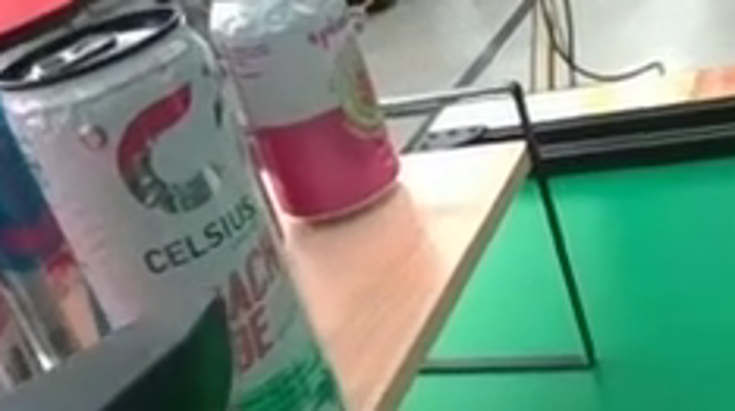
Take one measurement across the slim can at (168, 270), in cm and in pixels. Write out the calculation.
Physical size ≈ 5.5 cm
Edges: (104, 303), (272, 219)
Size in the image = √((272 - 104)² + (303 - 219)²) = 188 px
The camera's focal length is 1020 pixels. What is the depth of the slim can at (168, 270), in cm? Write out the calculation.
Distance from the camera = focal length · physical size / size in the image = 1020 · 5.5 / 188 = 29.8 cm
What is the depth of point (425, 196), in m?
0.51
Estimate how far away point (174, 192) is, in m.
0.29
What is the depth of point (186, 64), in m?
0.29
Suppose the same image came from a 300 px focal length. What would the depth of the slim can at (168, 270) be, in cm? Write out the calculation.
Distance from the camera = focal length · physical size / size in the image = 300 · 5.5 / 188 = 8.8 cm
